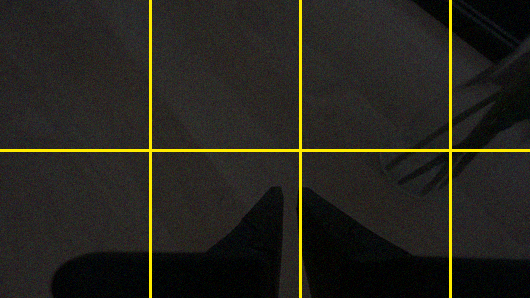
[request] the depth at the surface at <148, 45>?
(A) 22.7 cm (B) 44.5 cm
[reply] (A) 22.7 cm
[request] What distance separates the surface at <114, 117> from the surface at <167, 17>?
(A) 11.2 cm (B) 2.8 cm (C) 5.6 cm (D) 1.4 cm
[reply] (A) 11.2 cm
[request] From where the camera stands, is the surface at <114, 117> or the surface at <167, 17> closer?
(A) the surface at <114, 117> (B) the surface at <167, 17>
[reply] (A) the surface at <114, 117>
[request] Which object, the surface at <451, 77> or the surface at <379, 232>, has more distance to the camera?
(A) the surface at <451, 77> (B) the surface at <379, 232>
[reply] (A) the surface at <451, 77>
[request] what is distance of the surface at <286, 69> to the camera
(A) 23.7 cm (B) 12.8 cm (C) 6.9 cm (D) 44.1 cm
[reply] (A) 23.7 cm
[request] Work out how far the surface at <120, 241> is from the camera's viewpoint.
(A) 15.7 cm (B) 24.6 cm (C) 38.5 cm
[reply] (A) 15.7 cm
